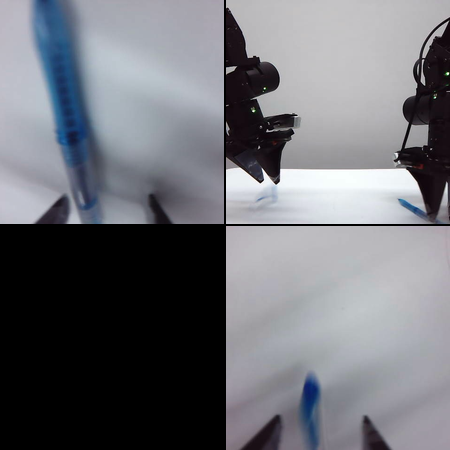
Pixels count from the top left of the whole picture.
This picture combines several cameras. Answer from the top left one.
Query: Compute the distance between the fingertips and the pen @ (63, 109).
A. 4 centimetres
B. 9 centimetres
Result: A
